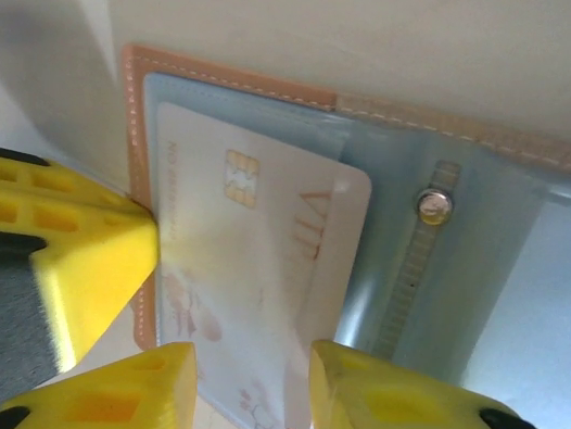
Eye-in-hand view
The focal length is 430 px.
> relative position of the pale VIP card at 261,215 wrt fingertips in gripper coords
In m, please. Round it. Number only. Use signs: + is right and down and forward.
[0.00, -0.03, 0.02]
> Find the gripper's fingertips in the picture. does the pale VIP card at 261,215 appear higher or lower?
higher
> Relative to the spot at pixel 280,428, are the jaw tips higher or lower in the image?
higher
